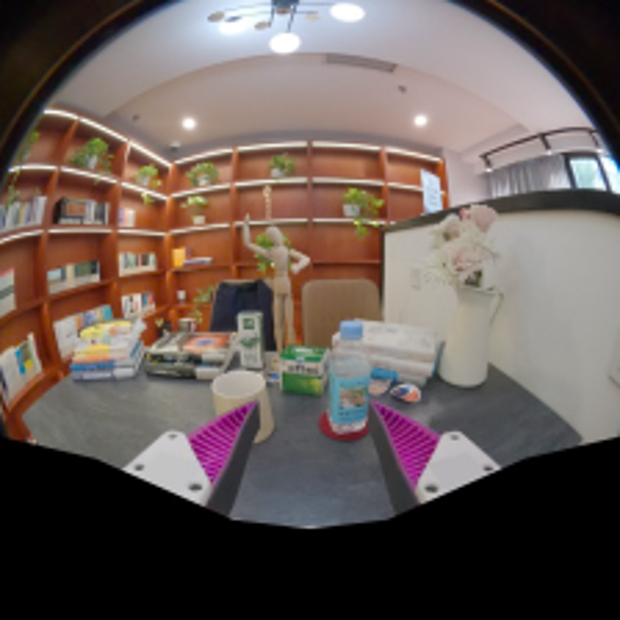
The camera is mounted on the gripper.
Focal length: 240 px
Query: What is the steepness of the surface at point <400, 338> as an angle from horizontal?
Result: 3°
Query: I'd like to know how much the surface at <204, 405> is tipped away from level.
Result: 0°
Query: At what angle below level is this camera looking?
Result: 14°
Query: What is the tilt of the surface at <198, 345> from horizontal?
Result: 2°
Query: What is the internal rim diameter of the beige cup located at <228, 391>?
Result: 73 millimeters
